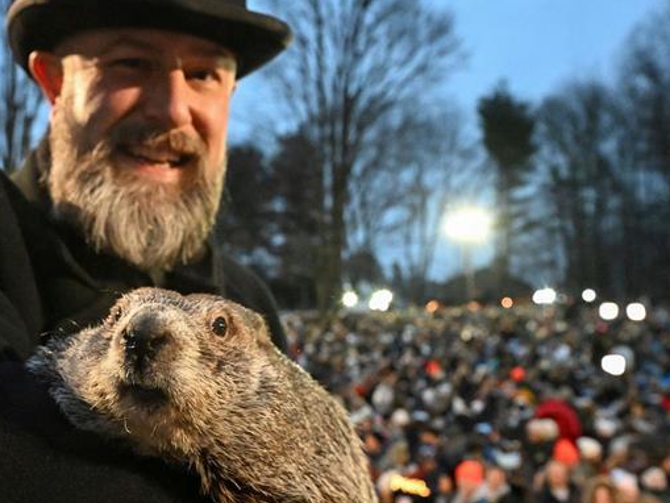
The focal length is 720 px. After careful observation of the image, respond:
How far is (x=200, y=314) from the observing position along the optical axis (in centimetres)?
100

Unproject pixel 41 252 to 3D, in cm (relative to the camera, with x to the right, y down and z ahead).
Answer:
(-54, 0, 126)

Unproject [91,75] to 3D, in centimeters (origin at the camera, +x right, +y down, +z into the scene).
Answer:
(-44, -31, 127)

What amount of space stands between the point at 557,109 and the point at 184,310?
3.53m

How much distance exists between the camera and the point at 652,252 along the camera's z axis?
14.6 ft

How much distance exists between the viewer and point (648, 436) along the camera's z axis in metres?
4.87

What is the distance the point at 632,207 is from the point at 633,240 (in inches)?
7.3

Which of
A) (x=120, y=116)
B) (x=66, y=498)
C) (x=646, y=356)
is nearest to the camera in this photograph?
(x=66, y=498)

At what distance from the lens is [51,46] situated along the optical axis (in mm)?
1329

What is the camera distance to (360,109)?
2734mm

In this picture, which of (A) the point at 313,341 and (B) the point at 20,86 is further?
(A) the point at 313,341

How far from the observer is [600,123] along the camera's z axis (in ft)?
14.2

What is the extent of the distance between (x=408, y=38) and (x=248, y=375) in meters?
2.48

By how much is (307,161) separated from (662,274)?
9.45 ft

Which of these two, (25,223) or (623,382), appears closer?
(25,223)

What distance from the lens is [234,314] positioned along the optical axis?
1.07 m

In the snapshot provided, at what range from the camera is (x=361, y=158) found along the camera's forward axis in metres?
2.66

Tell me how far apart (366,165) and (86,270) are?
1.53m

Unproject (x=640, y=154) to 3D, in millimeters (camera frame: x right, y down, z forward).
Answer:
(1643, -513, 4394)

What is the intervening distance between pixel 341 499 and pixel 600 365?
155 inches

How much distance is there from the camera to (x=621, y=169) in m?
4.30

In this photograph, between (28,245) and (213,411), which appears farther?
(28,245)

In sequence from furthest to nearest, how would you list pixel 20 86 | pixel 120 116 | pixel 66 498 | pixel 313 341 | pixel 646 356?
pixel 646 356 > pixel 313 341 > pixel 20 86 > pixel 120 116 > pixel 66 498
